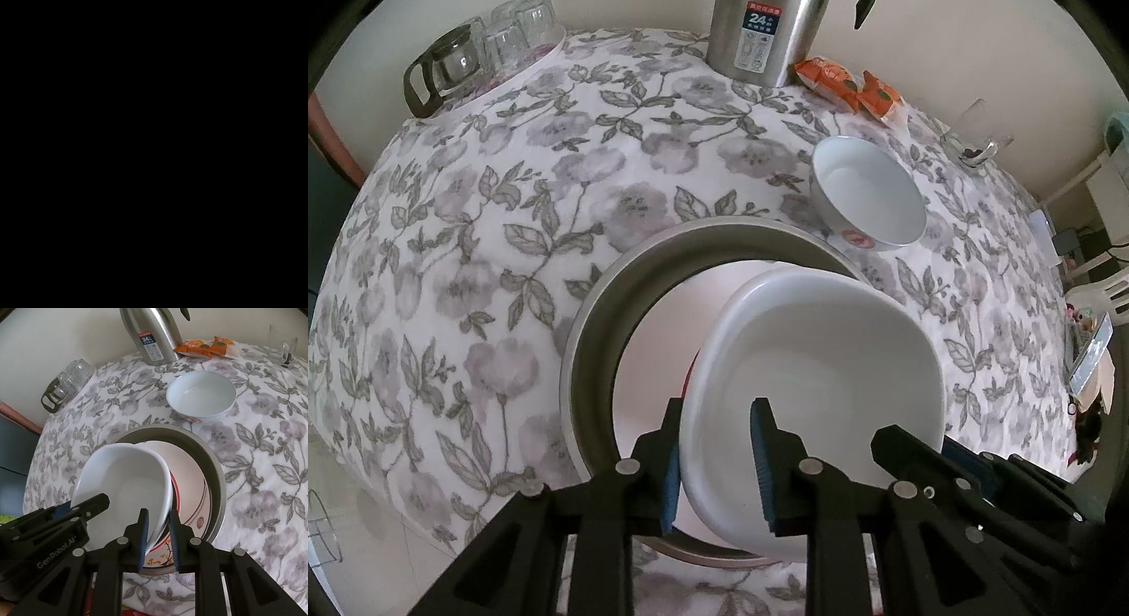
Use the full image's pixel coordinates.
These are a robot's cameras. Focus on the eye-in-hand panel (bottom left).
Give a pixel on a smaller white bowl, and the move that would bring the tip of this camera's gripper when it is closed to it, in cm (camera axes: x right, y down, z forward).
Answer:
(201, 394), offset (8.3, -17.4, 11.4)

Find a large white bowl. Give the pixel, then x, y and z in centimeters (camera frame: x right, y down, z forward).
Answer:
(125,483), at (-3.5, 2.6, 17.5)

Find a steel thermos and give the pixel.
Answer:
[154, 336]

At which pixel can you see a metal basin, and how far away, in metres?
(215, 478), 0.175 metres

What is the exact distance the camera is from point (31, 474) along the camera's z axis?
0.458m

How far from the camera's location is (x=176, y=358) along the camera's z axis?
1.077 feet

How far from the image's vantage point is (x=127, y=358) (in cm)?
44.7

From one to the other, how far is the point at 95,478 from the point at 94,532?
0.063 meters

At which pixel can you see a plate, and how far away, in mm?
(192,497), 181 mm

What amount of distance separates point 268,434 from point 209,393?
0.128 meters

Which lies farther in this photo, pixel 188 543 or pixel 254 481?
pixel 254 481

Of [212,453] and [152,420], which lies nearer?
[212,453]

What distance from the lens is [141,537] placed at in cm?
7.8

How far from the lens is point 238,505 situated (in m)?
0.177

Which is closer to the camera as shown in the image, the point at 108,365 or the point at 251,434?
the point at 251,434

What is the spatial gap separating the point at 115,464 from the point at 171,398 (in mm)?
145

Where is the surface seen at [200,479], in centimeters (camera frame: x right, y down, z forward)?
(5.7, 2.2, 17.2)

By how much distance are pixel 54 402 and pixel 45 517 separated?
56.9cm

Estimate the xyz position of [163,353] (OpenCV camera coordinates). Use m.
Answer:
(0.023, -0.292, 0.308)

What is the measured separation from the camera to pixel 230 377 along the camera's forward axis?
25.3 centimetres

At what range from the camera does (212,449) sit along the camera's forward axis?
221mm

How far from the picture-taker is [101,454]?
15.1cm

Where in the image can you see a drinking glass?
[283,346]
